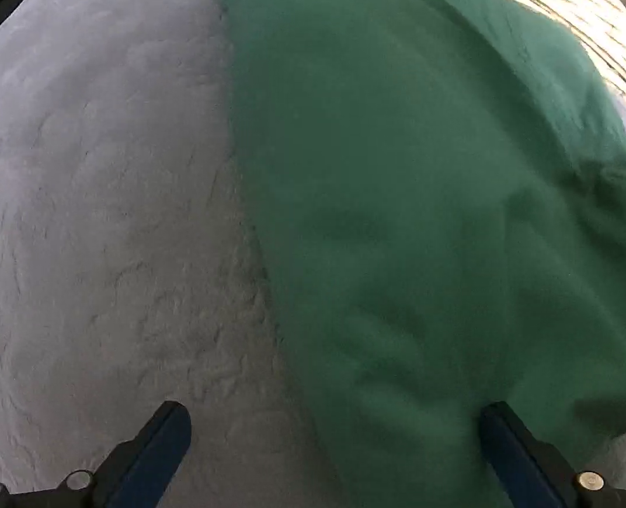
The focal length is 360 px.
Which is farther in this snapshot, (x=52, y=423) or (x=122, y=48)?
(x=122, y=48)

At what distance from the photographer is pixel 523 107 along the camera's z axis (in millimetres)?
147

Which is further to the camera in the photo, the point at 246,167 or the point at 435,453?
the point at 246,167

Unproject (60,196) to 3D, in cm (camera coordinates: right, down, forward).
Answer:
(-11.9, -3.1, 13.8)

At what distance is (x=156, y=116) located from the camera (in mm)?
164

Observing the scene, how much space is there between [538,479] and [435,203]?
0.298ft

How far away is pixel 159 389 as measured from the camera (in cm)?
11.6

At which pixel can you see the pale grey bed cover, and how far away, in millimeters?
(38,252), 128 millimeters

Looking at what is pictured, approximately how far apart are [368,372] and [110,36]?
10.05 inches

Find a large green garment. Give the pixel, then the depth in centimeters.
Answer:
[425, 184], 11.9 centimeters

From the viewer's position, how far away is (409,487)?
9.0 cm

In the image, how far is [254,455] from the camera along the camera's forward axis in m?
0.112

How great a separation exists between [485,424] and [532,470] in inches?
1.19

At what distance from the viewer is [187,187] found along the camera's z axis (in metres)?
0.150

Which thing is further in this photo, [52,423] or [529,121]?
[529,121]

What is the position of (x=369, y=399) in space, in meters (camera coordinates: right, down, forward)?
(0.016, 0.042, 0.098)

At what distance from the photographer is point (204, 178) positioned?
0.501 feet

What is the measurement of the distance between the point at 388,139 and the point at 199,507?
5.88 inches

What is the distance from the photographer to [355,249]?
0.112m
